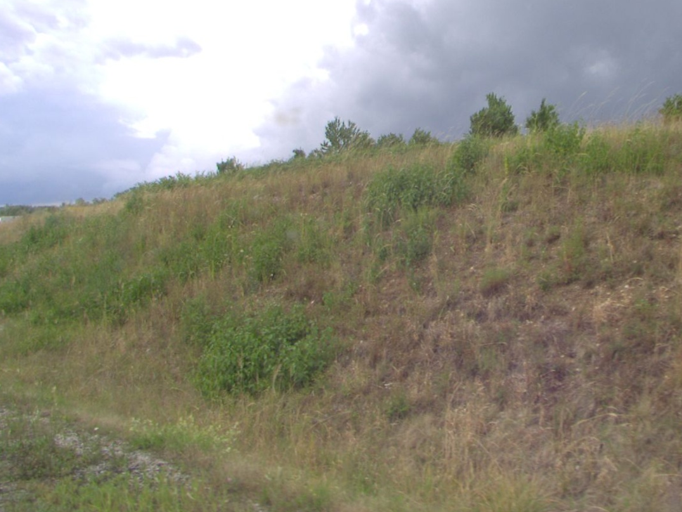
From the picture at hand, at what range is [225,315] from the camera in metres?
9.14

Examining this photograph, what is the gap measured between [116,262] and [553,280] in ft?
31.8

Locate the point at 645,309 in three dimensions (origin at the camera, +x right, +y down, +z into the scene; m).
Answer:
(2.93, 0.50, 5.64)

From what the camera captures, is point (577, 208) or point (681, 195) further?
point (577, 208)

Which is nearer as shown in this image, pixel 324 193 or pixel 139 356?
pixel 139 356

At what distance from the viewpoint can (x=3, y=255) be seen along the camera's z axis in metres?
20.3

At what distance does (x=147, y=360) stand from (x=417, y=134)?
146 ft

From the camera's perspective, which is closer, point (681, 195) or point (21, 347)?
point (681, 195)

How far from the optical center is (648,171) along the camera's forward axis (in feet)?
24.5

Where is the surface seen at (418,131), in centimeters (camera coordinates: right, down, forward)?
(642, -1000, 5124)

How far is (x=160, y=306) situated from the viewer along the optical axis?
1092 cm

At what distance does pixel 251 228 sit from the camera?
39.3ft

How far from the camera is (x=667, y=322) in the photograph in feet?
18.0

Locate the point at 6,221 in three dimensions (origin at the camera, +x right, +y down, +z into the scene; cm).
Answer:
(-1312, -136, 2720)

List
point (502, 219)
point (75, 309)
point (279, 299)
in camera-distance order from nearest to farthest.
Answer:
point (502, 219) → point (279, 299) → point (75, 309)

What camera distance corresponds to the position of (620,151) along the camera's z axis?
8170 millimetres

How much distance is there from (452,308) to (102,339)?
19.7 feet

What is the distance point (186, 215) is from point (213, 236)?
259 centimetres

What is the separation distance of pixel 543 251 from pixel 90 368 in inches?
245

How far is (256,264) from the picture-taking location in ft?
32.5

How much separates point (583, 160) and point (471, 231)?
73.8 inches

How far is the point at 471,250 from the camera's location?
318 inches

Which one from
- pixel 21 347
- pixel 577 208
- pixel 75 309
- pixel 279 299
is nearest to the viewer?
pixel 577 208
